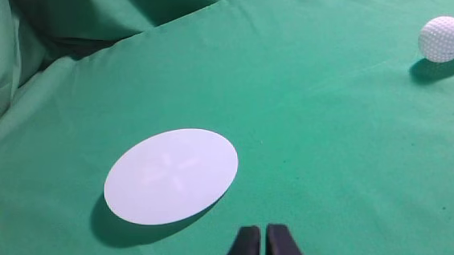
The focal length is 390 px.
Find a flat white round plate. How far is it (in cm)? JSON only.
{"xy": [170, 176], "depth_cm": 33.9}
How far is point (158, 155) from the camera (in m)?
0.362
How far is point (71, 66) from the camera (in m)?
0.629
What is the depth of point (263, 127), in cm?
36.3
